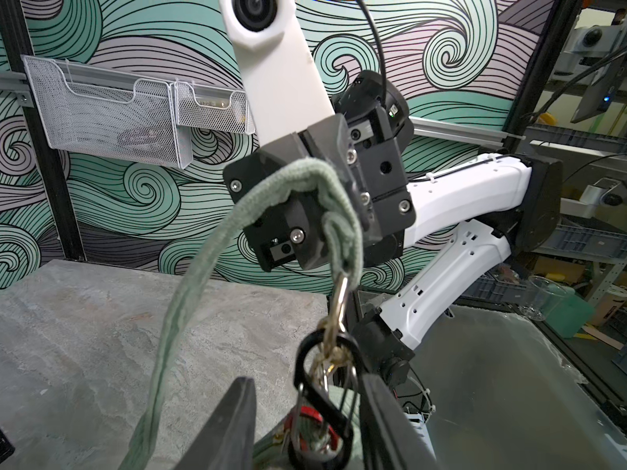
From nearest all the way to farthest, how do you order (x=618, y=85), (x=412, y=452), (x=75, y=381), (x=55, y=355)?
1. (x=412, y=452)
2. (x=618, y=85)
3. (x=75, y=381)
4. (x=55, y=355)

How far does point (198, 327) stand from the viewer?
0.541 meters

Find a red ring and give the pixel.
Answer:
(308, 412)

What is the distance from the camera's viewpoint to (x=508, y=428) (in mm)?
456

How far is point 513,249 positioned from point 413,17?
42.8 cm

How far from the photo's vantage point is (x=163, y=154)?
53.2 cm

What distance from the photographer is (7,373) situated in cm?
40.5

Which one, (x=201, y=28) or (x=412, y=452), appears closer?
(x=412, y=452)

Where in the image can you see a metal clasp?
(339, 292)

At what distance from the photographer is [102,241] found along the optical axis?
714mm

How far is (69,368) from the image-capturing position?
42.6 centimetres

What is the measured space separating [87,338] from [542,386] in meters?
0.898

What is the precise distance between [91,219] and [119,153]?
27.3 cm

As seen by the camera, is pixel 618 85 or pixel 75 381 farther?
pixel 75 381

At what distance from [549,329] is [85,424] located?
101.6 centimetres

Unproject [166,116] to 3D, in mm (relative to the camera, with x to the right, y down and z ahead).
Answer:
(-280, -211, 496)

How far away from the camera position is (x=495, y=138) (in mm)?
567

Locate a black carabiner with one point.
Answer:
(299, 362)

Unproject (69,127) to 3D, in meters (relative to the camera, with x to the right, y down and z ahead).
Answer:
(-0.487, -0.201, 0.515)

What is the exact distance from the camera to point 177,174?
2.094ft
